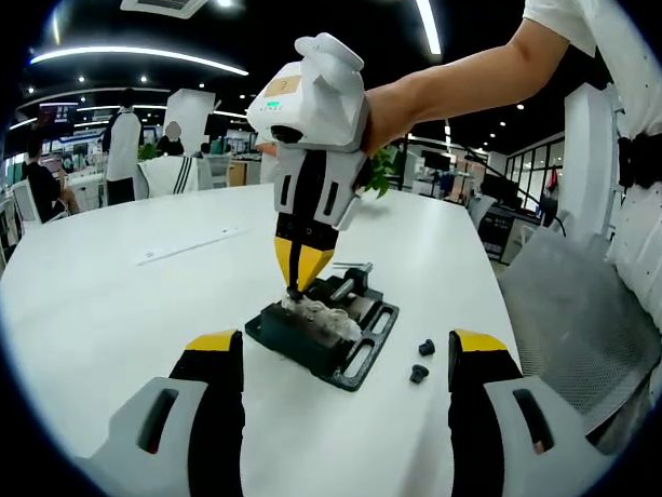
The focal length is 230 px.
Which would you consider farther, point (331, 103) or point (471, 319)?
point (471, 319)

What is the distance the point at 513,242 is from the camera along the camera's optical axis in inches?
83.72

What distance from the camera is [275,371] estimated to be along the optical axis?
0.198 m

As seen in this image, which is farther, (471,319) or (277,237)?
(471,319)

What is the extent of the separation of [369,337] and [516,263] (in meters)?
0.369

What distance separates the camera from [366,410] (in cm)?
16.5

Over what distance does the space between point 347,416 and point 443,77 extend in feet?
1.046

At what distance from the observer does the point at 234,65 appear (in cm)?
296.4

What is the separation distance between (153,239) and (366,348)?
51.9cm

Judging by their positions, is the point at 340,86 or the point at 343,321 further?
the point at 343,321

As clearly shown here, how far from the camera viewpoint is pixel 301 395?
0.175 metres

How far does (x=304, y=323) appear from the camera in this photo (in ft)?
0.678

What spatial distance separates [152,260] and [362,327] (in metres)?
0.395

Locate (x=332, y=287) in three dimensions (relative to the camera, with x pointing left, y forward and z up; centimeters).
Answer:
(-0.1, 29.7, -5.2)

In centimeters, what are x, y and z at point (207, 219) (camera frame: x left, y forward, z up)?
(37.4, 61.8, 8.2)

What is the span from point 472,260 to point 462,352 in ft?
1.884

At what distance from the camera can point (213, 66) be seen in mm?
2810

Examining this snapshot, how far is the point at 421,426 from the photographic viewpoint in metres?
0.145

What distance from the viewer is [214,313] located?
0.259 meters

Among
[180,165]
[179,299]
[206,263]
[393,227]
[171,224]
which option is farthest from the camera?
[180,165]

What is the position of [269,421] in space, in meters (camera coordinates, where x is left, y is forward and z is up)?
(0.052, 0.143, -0.143)

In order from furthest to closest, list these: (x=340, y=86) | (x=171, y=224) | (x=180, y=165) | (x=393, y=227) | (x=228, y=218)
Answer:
(x=180, y=165)
(x=393, y=227)
(x=228, y=218)
(x=171, y=224)
(x=340, y=86)

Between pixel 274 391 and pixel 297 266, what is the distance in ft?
0.404
